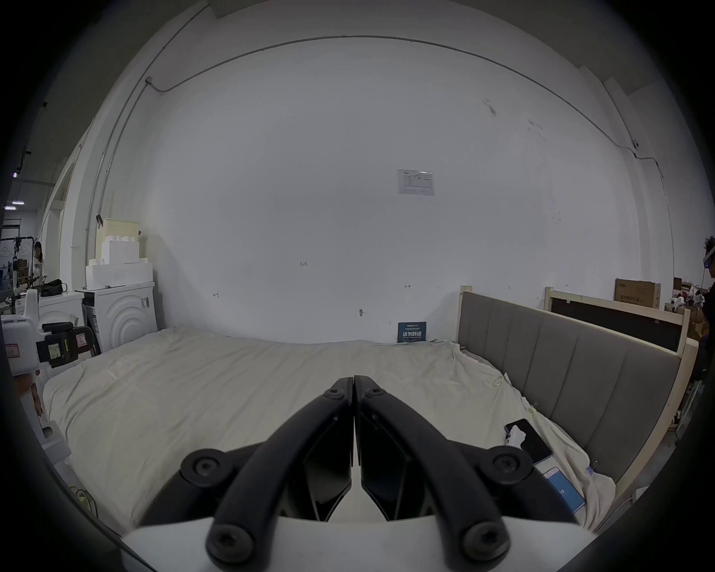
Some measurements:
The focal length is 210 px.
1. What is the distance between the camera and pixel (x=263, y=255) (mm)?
1199 millimetres
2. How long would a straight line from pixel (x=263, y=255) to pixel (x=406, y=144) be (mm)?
1136 millimetres
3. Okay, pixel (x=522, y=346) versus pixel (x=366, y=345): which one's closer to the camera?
Pixel (x=522, y=346)
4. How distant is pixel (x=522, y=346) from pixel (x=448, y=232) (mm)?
813 millimetres
